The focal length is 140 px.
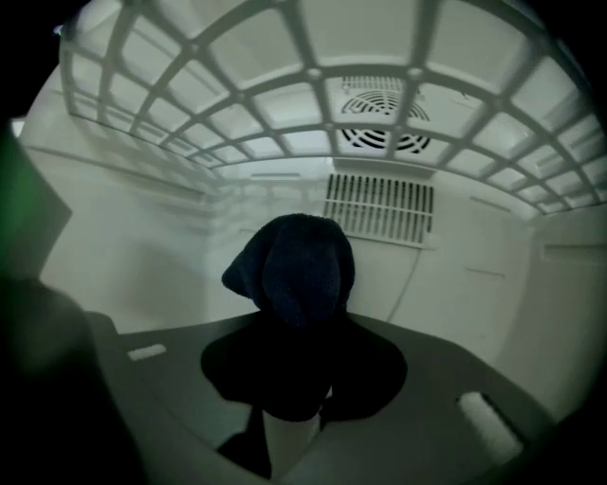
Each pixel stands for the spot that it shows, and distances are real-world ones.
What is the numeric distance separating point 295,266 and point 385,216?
3.12 inches

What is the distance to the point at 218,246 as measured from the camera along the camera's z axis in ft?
0.495

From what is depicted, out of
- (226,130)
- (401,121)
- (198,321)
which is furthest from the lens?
(198,321)

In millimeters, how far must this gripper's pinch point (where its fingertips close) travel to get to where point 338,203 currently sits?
90

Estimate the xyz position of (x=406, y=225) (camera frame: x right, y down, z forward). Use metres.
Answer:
(0.078, -0.011, 0.098)

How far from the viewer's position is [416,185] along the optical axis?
0.095m

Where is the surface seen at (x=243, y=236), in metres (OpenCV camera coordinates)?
(-0.066, -0.004, 0.142)

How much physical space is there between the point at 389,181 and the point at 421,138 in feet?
0.152

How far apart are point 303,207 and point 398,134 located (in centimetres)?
8.9

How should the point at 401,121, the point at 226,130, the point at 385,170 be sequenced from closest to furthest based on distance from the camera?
the point at 401,121 → the point at 226,130 → the point at 385,170

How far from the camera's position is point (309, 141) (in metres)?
0.117

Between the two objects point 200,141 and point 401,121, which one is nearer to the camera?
point 401,121

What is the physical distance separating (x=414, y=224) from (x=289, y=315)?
0.112 m

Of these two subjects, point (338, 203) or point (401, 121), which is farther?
point (338, 203)

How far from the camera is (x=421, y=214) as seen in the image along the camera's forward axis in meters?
0.094

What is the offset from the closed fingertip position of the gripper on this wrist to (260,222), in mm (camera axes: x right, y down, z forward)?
(-38, -71, 30)

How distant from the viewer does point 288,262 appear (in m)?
0.084

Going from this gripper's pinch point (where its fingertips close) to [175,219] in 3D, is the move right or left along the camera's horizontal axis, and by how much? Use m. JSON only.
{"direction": "left", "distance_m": 0.122}

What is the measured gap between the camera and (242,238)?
14.2cm

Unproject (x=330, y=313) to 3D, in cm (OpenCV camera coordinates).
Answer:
(1.5, 4.5, 8.1)

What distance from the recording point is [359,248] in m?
0.109

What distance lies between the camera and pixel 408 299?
0.311 feet

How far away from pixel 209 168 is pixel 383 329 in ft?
0.685

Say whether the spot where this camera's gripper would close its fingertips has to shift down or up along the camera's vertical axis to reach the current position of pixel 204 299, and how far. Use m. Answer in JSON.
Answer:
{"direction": "down", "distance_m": 0.024}

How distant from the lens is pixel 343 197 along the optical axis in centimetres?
11.4
